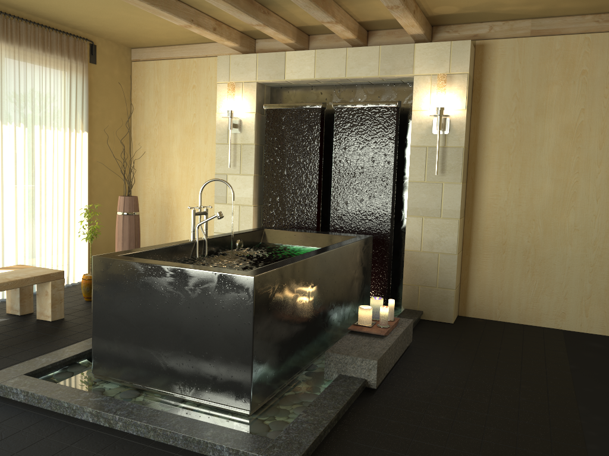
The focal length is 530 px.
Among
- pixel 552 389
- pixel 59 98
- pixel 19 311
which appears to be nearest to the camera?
pixel 552 389

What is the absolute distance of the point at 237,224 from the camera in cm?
541

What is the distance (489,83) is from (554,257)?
1.63m

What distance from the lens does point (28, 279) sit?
13.2ft

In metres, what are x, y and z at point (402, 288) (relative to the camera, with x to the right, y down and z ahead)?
(0.89, 0.62, 4.77)

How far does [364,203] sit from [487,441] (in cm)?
264

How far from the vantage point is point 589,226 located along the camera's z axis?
14.5 ft

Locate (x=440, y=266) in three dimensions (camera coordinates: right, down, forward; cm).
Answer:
(120, 41, 462)

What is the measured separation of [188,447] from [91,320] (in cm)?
229

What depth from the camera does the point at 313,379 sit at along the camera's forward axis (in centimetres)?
324

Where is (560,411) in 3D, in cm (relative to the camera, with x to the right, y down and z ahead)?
(142, 107, 293)

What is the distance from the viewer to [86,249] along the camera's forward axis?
5.72 meters

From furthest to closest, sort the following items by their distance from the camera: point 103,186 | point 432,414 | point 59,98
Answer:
point 103,186, point 59,98, point 432,414

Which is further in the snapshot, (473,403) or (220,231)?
(220,231)

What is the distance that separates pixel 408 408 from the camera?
2.91 m

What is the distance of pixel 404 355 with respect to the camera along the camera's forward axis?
3.77m

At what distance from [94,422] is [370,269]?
2.61 meters

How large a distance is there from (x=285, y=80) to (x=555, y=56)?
7.83 ft

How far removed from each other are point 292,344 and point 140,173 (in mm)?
3886

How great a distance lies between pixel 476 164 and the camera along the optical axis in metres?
4.76

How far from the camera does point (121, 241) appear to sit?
5.26 m

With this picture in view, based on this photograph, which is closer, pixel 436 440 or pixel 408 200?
pixel 436 440

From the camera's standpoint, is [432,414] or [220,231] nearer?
[432,414]
